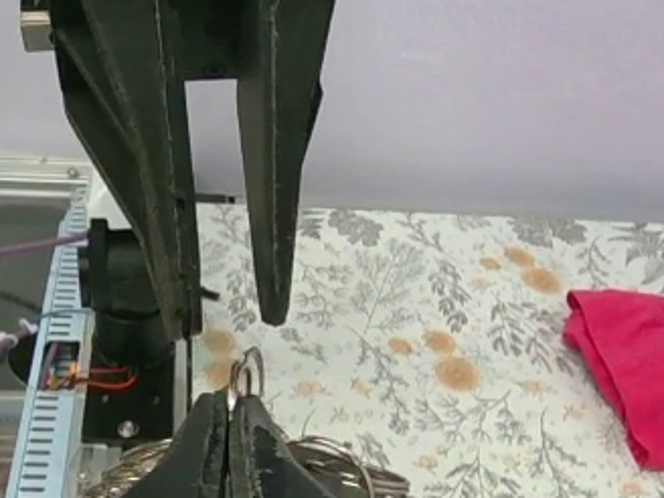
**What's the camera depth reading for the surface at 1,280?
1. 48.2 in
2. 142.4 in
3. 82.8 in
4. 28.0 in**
4

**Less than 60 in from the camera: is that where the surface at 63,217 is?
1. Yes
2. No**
1

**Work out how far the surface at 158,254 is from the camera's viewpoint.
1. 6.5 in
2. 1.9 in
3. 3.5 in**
1

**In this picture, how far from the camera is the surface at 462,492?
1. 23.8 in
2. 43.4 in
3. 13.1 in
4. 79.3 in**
1

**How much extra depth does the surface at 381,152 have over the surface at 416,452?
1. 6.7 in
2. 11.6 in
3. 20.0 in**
2

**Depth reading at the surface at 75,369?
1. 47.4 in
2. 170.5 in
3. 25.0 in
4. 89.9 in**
3

